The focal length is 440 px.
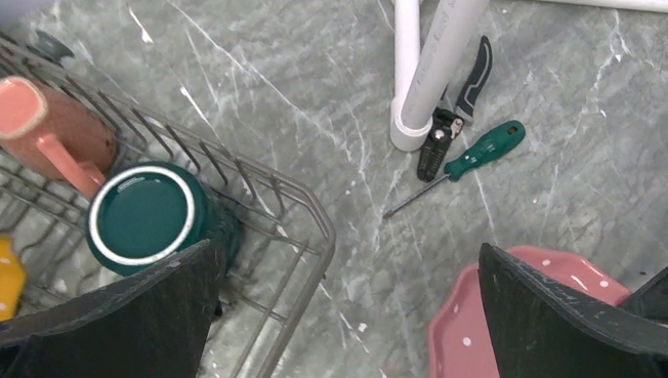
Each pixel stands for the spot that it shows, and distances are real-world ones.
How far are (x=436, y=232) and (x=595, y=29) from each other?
301mm

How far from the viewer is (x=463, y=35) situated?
10.10 inches

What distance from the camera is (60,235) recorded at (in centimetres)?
40.1

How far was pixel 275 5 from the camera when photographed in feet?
1.567

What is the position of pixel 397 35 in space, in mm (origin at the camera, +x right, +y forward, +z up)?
(64, 443, 154)

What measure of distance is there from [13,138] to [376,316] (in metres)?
0.304

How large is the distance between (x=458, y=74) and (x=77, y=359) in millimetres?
436

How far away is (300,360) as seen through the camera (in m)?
0.368

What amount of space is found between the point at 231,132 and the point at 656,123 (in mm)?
435

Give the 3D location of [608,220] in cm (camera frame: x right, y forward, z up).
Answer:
(26.4, 40.4, -3.0)

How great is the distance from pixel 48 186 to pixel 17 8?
0.631 ft

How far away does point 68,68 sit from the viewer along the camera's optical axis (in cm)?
45.4

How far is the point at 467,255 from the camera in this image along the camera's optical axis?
0.394m

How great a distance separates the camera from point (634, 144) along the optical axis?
42.8cm

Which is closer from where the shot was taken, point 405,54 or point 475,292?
point 475,292

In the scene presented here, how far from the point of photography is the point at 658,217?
0.404m

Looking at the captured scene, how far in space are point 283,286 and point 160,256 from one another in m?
0.097

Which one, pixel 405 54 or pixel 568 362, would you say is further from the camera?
pixel 405 54

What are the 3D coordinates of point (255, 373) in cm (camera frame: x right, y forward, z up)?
(-6.4, 36.5, -15.2)

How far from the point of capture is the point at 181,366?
120 mm

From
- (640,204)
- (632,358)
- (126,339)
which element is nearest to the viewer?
(632,358)

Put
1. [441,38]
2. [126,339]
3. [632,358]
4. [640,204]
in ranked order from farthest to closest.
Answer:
[640,204]
[441,38]
[126,339]
[632,358]
